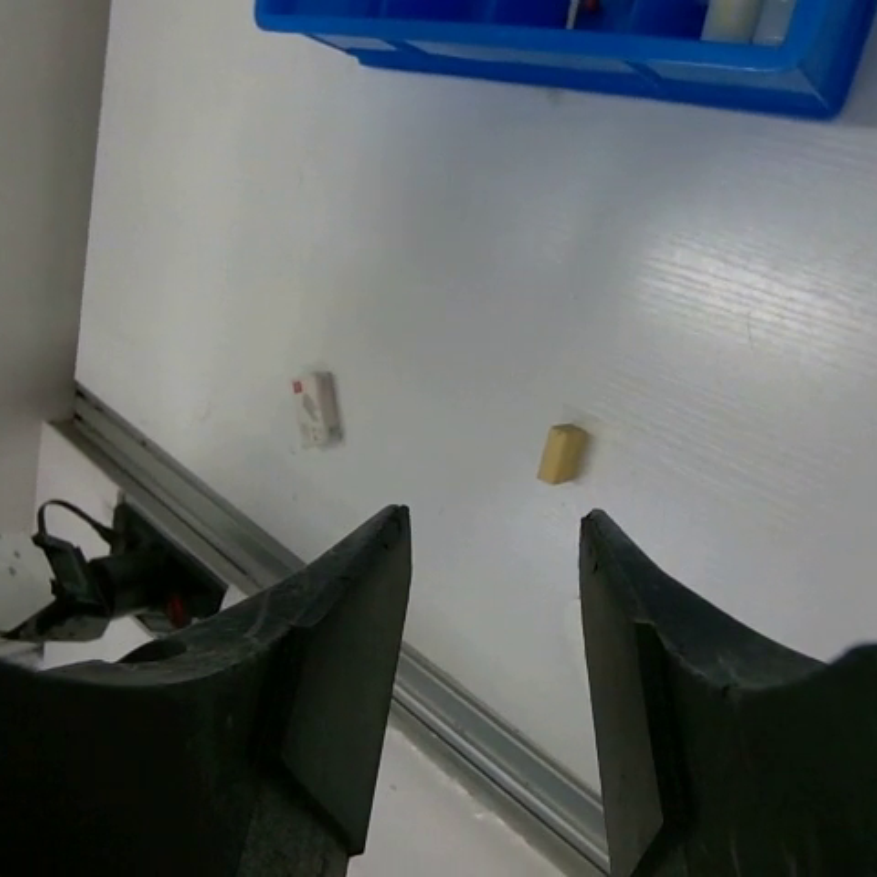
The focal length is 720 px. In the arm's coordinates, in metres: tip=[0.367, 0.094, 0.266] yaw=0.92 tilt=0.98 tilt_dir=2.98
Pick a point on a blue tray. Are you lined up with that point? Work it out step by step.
Blue tray: at (627, 46)
Where the gripper would land if lowered straight down: (803, 451)
Error right in the picture: about -0.049 m
Error up in the picture: about 0.172 m
Picture right, in the arm's axes = (cos(yaw), sin(yaw)) = (cos(0.92), sin(0.92)) = (0.606, 0.796)
Picture up, in the arm's axes = (-sin(yaw), cos(yaw)) = (-0.796, 0.606)
Move = error right * picture right + error up * picture up = -0.049 * (0.606, 0.796) + 0.172 * (-0.796, 0.606) = (-0.167, 0.065) m
New position = tip + move = (0.367, 0.094) + (-0.167, 0.065) = (0.200, 0.159) m
Distance to move = sqrt((-0.167)^2 + 0.065^2) = 0.179 m
Lined up (within 0.02 m)? 0.179 >= 0.02, so no
